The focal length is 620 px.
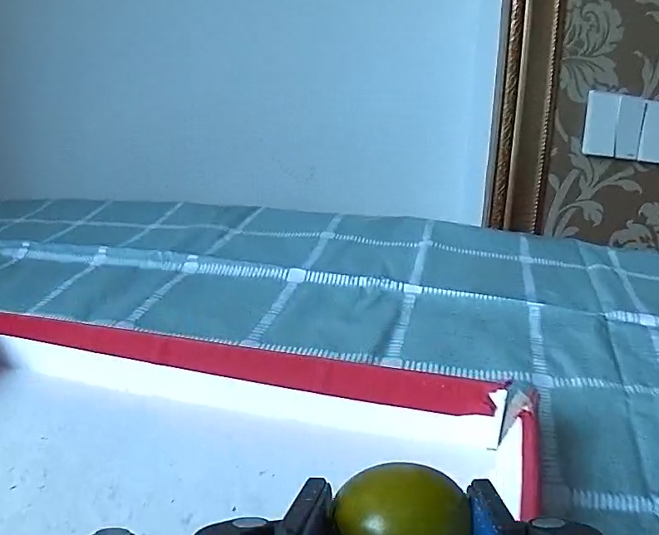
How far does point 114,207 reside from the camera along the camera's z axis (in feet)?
2.149

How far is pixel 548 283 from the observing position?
1.547ft

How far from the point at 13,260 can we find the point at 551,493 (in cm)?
47.8

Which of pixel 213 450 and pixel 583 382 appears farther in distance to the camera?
pixel 583 382

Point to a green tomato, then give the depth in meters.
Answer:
(401,528), 0.114 meters

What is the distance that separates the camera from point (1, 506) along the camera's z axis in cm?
23.1

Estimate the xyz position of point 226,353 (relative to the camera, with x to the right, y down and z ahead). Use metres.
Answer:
(-0.051, 0.042, 0.305)

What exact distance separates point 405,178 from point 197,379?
0.606m

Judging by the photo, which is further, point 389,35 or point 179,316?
point 389,35

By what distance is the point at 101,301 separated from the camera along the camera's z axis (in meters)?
0.435

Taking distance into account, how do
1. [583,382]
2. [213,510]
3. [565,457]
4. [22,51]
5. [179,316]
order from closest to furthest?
1. [213,510]
2. [565,457]
3. [583,382]
4. [179,316]
5. [22,51]

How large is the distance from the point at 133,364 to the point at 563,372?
24.5 cm

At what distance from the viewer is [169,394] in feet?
1.020

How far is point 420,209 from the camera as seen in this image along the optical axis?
2.876ft

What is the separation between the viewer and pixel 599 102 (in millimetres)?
747

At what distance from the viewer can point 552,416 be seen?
1.002 feet

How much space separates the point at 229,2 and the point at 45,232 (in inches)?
15.39

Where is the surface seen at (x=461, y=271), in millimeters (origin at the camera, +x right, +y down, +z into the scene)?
(105, 2, 491)
